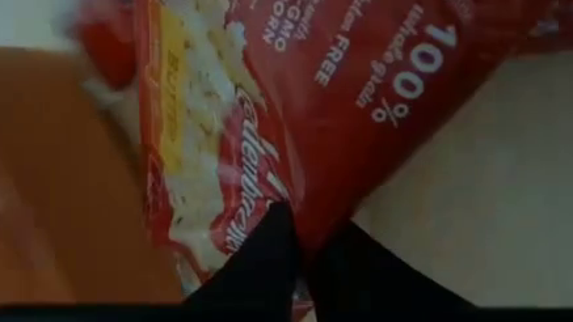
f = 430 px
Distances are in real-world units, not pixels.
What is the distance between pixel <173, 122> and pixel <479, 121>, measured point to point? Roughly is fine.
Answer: 4 inches
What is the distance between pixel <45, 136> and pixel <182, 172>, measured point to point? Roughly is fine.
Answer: 3 inches
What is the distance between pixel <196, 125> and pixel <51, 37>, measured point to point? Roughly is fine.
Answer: 7 inches
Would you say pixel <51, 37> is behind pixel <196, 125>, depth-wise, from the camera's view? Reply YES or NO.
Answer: YES
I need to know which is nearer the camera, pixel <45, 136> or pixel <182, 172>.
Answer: pixel <182, 172>
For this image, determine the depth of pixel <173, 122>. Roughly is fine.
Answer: 5 inches
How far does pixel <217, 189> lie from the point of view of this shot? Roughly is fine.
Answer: 5 inches
